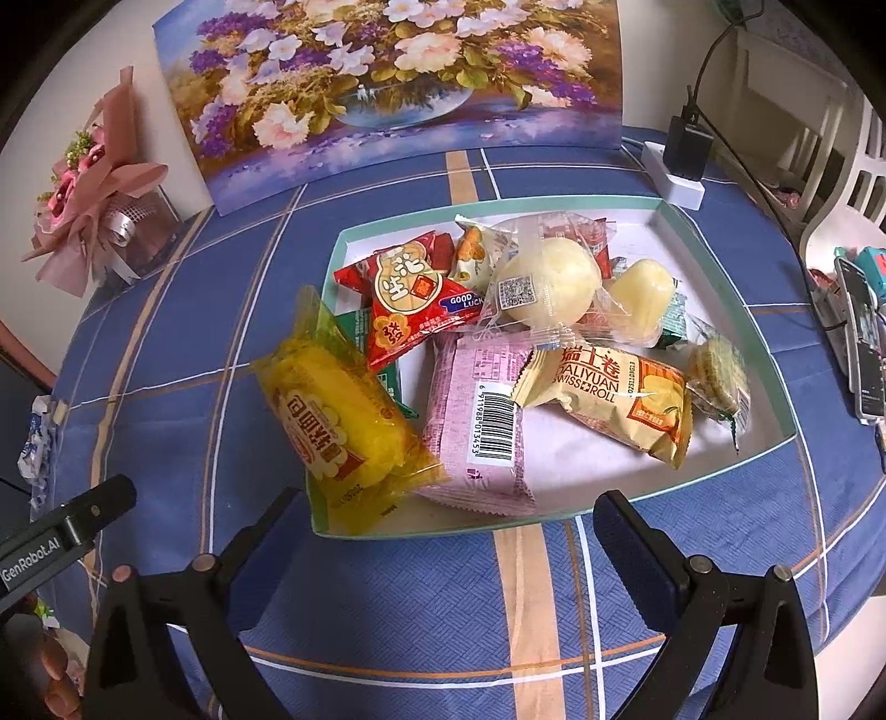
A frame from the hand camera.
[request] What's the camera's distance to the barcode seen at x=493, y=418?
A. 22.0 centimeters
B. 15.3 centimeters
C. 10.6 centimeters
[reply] B
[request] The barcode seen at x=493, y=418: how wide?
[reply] 2.0 centimeters
